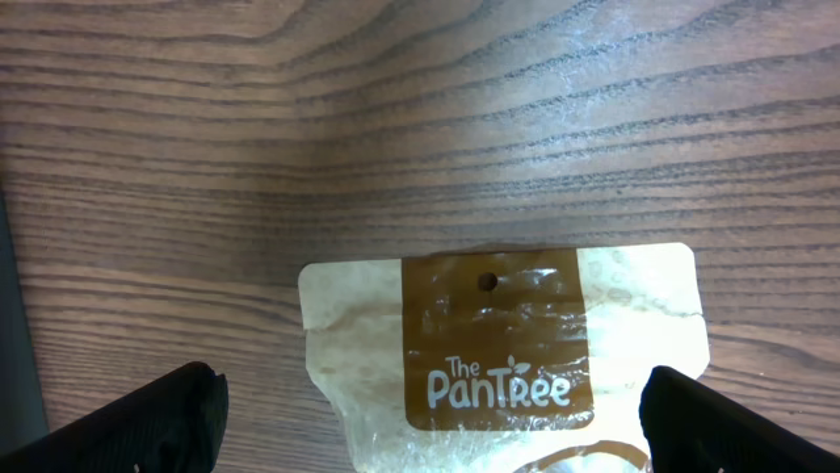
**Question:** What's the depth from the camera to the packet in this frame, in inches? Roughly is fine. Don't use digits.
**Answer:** Six inches

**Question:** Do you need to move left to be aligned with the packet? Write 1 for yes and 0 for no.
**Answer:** 0

